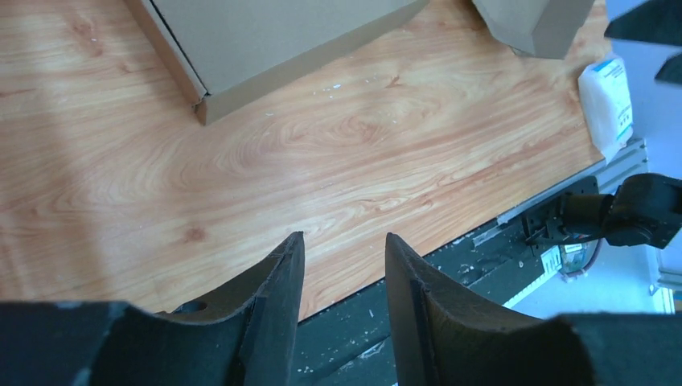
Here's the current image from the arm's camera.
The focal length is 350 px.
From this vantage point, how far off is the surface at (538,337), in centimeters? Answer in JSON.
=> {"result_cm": 3.8}
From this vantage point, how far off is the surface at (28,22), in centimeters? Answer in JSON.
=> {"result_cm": 24.0}
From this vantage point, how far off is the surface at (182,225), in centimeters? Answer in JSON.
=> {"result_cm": 29.0}
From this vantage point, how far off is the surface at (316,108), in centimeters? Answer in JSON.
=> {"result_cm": 34.7}
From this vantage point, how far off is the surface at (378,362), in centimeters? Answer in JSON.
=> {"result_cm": 37.8}
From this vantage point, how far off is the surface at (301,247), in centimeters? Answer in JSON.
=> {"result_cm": 13.6}
